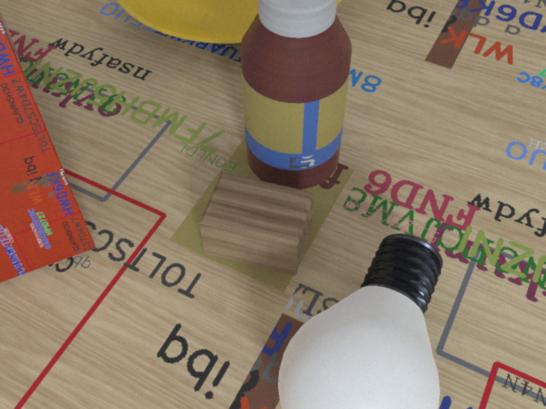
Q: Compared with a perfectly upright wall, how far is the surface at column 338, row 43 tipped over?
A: 28 deg
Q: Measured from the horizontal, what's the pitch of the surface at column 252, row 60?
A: 63 deg
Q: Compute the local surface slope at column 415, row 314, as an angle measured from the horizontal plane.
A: 47 deg
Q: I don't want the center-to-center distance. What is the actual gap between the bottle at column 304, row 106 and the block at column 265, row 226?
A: 1.7cm
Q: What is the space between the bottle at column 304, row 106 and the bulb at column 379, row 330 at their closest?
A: 5.5cm
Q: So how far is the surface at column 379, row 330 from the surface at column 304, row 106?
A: 9.9cm
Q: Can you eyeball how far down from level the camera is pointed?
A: 54 deg
